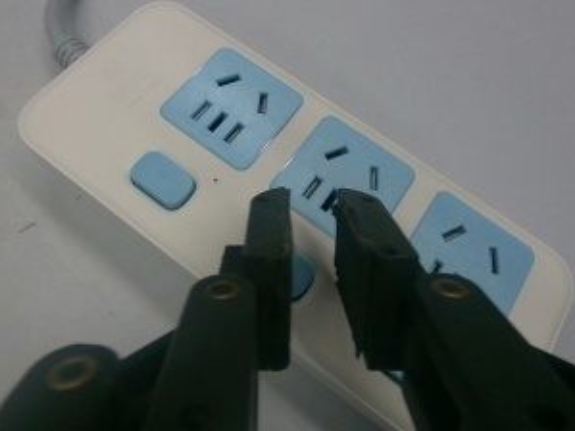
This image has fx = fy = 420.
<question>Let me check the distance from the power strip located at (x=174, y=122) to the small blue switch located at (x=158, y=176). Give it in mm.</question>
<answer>19</answer>
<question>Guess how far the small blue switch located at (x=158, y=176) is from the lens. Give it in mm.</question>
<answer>120</answer>
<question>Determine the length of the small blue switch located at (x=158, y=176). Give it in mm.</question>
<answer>18</answer>
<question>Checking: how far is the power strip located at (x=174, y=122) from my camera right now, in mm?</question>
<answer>128</answer>
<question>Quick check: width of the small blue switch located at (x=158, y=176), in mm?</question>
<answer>12</answer>
